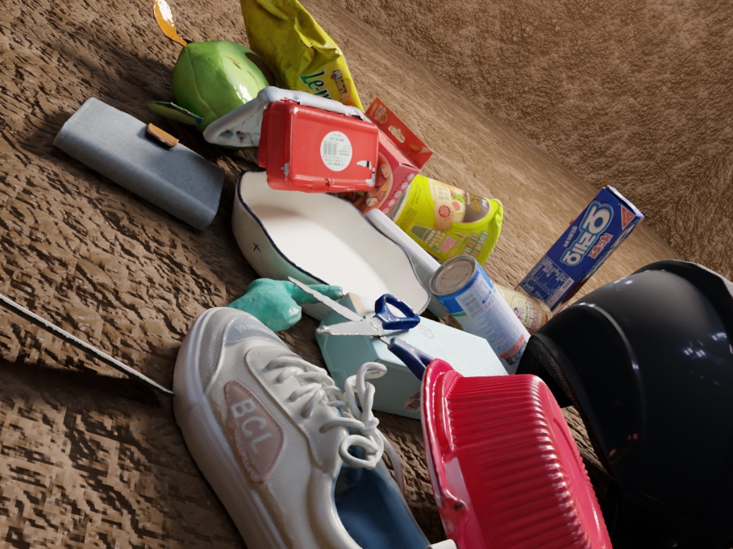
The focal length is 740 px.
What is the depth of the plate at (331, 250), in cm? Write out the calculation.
Edges: (231, 225), (429, 293)
True size: about 19.2 cm
Size in the image = sqrt((429 - 231)^2 + (293 - 225)^2) = 209 px
Distance = focal length * true size / size in the image = 740 * 19.2 / 209 = 68.0 cm
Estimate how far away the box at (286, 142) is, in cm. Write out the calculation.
Edges: (203, 132), (377, 162)
True size: about 17.0 cm
Size in the image = sqrt((377 - 203)^2 + (162 - 132)^2) = 177 px
Distance = focal length * true size / size in the image = 740 * 17.0 / 177 = 71.1 cm
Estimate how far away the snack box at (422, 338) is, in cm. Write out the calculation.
Edges: (328, 311), (500, 374)
True size: about 15.0 cm
Size in the image = sqrt((500 - 328)^2 + (374 - 311)^2) = 183 px
Distance = focal length * true size / size in the image = 740 * 15.0 / 183 = 60.7 cm
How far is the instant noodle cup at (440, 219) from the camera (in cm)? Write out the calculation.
Edges: (396, 207), (497, 239)
True size: about 13.1 cm
Size in the image = sqrt((497 - 396)^2 + (239 - 207)^2) = 106 px
Distance = focal length * true size / size in the image = 740 * 13.1 / 106 = 91.5 cm
